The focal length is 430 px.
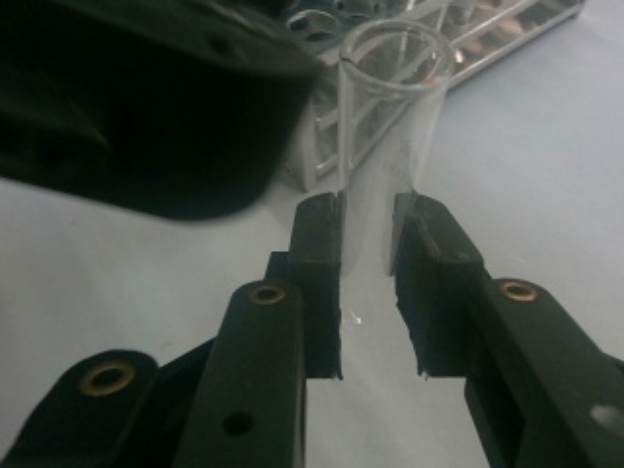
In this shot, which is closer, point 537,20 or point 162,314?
point 162,314

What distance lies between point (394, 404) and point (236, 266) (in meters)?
0.09

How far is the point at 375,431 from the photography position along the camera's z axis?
150 mm

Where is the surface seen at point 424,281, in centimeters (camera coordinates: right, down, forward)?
(2.2, 0.9, 8.1)

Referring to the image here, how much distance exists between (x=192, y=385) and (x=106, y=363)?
0.01 m

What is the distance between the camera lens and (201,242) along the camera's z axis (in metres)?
0.19

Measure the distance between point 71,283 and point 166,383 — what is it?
143mm

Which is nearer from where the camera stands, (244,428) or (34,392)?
(244,428)

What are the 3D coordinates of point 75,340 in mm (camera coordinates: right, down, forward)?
(-93, 42, 171)

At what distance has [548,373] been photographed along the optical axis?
0.05 m

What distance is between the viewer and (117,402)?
0.06 m

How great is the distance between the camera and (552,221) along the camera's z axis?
0.20 meters

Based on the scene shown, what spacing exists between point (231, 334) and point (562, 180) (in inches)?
8.09

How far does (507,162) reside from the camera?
0.707 feet

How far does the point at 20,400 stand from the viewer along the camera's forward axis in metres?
0.16

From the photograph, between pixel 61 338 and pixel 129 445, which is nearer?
pixel 129 445

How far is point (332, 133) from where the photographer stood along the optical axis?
199 mm
